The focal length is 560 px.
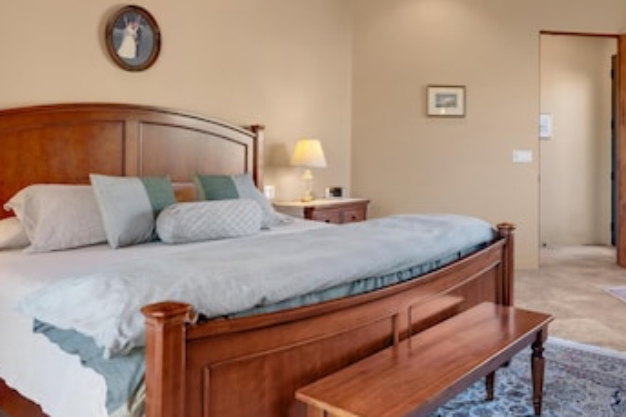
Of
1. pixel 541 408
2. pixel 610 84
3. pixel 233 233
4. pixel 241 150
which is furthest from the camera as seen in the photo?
pixel 610 84

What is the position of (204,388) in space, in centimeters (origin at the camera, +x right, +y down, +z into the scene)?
(-28, 48, 168)

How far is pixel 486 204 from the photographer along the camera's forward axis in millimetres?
5399

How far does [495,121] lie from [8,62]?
13.1 ft

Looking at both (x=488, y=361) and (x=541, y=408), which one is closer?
(x=488, y=361)

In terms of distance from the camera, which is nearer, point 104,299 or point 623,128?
point 104,299

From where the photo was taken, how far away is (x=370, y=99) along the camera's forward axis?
526 centimetres

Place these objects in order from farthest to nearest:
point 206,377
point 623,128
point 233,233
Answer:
point 623,128
point 233,233
point 206,377

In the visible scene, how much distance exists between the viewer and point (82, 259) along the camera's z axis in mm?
2708

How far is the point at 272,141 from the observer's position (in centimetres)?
470

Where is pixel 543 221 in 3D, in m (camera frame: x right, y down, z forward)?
(2.92, 0.17, 6.75)

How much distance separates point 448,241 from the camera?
264 centimetres

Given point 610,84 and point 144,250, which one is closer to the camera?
point 144,250

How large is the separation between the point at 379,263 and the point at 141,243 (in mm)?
1465

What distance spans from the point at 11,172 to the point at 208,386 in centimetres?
223

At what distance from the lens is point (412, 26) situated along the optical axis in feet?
17.1

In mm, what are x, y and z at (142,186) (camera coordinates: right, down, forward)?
(-905, -139, 3282)

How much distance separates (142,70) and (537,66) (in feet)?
12.0

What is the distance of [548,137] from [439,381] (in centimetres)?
556

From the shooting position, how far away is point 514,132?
17.4 feet

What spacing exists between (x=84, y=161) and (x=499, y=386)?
8.80 ft

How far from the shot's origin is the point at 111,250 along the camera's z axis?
298cm

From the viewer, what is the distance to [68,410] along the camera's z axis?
186cm
